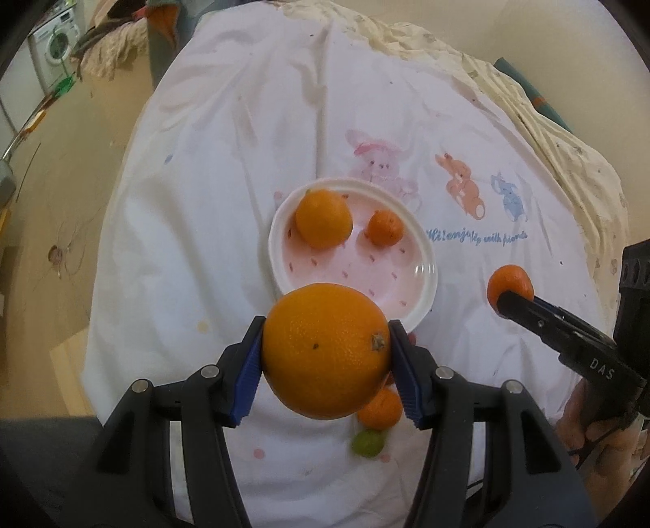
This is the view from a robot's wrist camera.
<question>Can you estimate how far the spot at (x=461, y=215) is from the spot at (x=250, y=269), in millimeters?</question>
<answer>About 320 mm</answer>
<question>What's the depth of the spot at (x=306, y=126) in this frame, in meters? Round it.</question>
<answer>About 0.33 m</answer>
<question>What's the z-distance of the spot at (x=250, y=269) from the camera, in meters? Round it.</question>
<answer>About 0.23 m</answer>
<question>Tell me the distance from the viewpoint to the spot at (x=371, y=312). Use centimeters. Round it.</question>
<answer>About 10 cm</answer>
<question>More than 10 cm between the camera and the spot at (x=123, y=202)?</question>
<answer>Yes</answer>
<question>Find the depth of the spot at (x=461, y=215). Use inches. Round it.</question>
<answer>About 14 in</answer>
